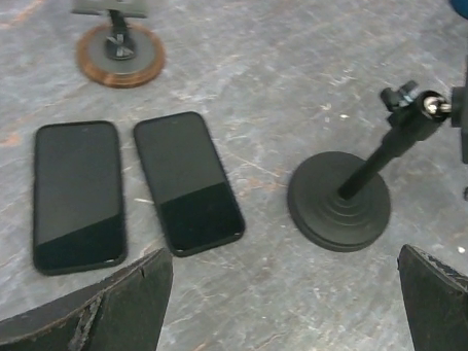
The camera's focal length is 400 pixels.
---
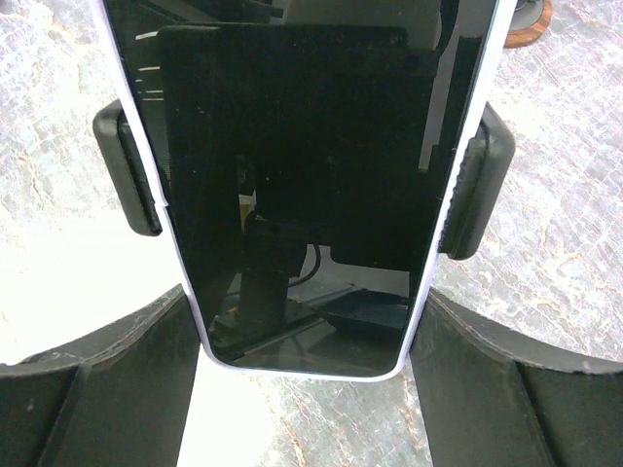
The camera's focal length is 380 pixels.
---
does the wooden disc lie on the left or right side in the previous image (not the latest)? left
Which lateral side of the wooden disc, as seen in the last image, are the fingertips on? left
